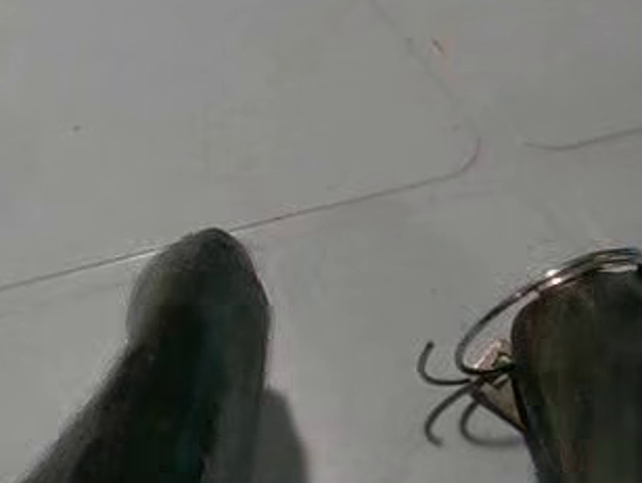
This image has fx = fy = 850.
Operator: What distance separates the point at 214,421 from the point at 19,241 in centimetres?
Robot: 7.8
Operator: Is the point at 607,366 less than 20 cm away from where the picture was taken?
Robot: Yep
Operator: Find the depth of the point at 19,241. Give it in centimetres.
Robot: 13.6
